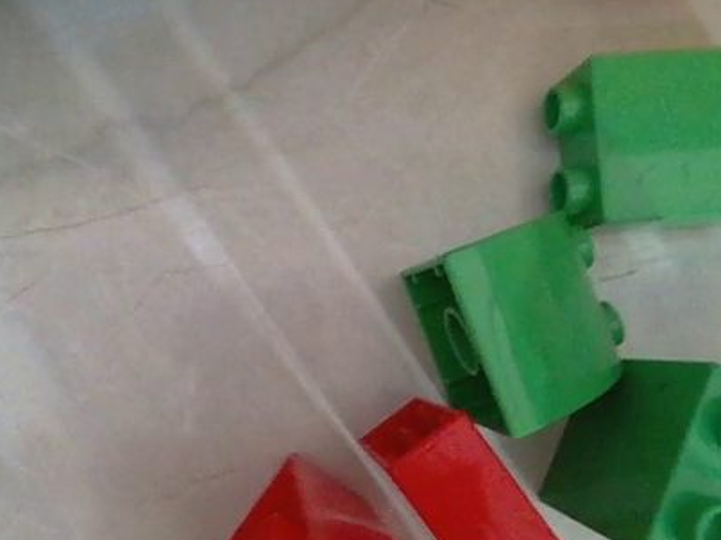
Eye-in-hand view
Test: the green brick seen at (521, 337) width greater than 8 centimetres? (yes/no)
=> no
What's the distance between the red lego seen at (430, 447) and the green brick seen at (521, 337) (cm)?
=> My estimate is 2 centimetres.
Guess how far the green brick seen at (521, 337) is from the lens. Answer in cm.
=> About 11 centimetres.
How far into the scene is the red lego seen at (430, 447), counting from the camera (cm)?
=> It's roughly 12 centimetres from the lens.
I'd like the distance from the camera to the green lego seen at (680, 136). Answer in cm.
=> 13 centimetres from the camera.
